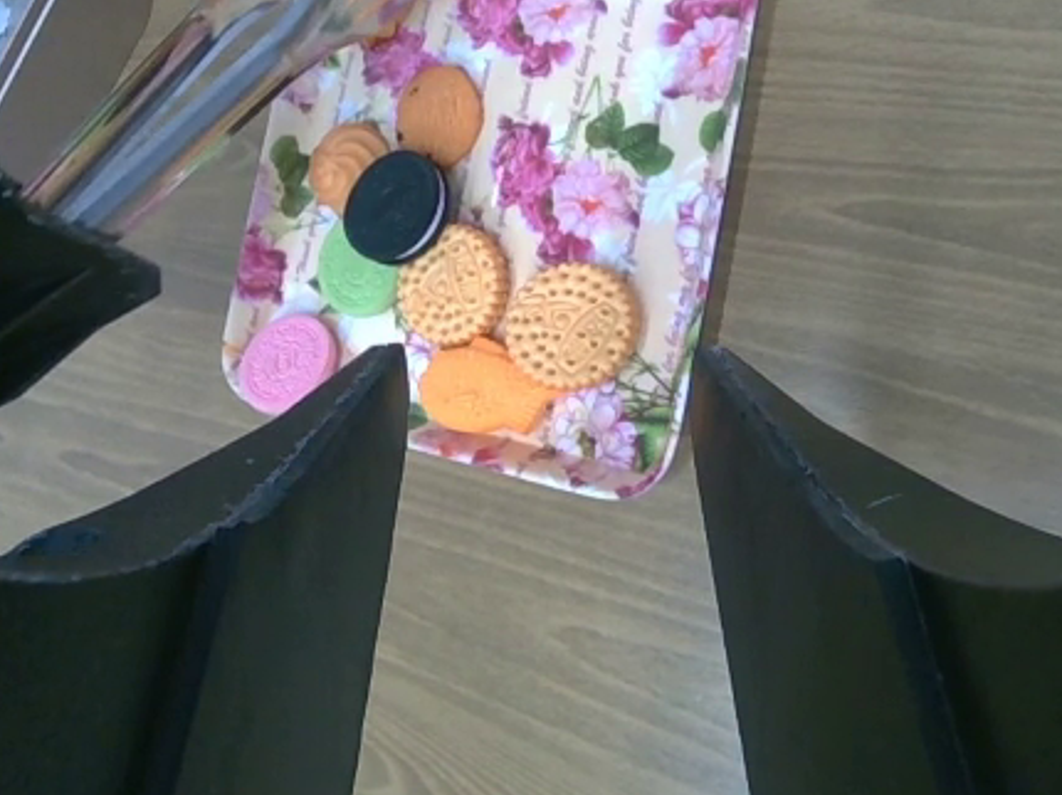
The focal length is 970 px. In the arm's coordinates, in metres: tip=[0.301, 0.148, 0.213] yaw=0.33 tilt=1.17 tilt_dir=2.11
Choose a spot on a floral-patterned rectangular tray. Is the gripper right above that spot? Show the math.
Floral-patterned rectangular tray: at (598, 30)
Going straight down, the gripper lands at: (815, 433)
Offset right in the image ≈ -0.069 m
Offset up in the image ≈ 0.156 m
Image right, in the arm's axes = (cos(yaw), sin(yaw)) = (cos(0.33), sin(0.33)) = (0.946, 0.324)
Image up, in the arm's axes = (-sin(yaw), cos(yaw)) = (-0.324, 0.946)
Move = offset right · image right + offset up · image up = -0.069 · (0.946, 0.324) + 0.156 · (-0.324, 0.946) = (-0.116, 0.125) m
Goal = tip + move = (0.301, 0.148) + (-0.116, 0.125) = (0.185, 0.273) m
Distance to move = √((-0.116)² + 0.125²) = 0.171 m
Lined up (within 0.02 m)? 0.171 ≥ 0.02, so no
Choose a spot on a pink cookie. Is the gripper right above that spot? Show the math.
Pink cookie: at (292, 354)
Going straight down, the gripper lands at: (815, 433)
Offset right in the image ≈ -0.211 m
Offset up in the image ≈ 0.039 m
Image right, in the arm's axes = (cos(yaw), sin(yaw)) = (cos(0.33), sin(0.33)) = (0.946, 0.324)
Image up, in the arm's axes = (-sin(yaw), cos(yaw)) = (-0.324, 0.946)
Move = offset right · image right + offset up · image up = -0.211 · (0.946, 0.324) + 0.039 · (-0.324, 0.946) = (-0.212, -0.031) m
Goal = tip + move = (0.301, 0.148) + (-0.212, -0.031) = (0.089, 0.117) m
Distance to move = √((-0.212)² + (-0.031)²) = 0.214 m
Lined up (within 0.02 m)? 0.214 ≥ 0.02, so no
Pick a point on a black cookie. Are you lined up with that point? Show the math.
Black cookie: at (396, 216)
Going straight down, the gripper lands at: (815, 433)
Offset right in the image ≈ -0.149 m
Offset up in the image ≈ 0.088 m
Image right, in the arm's axes = (cos(yaw), sin(yaw)) = (cos(0.33), sin(0.33)) = (0.946, 0.324)
Image up, in the arm's axes = (-sin(yaw), cos(yaw)) = (-0.324, 0.946)
Move = offset right · image right + offset up · image up = -0.149 · (0.946, 0.324) + 0.088 · (-0.324, 0.946) = (-0.169, 0.035) m
Goal = tip + move = (0.301, 0.148) + (-0.169, 0.035) = (0.132, 0.183) m
Distance to move = √((-0.169)² + 0.035²) = 0.173 m
Lined up (within 0.02 m)? 0.173 ≥ 0.02, so no
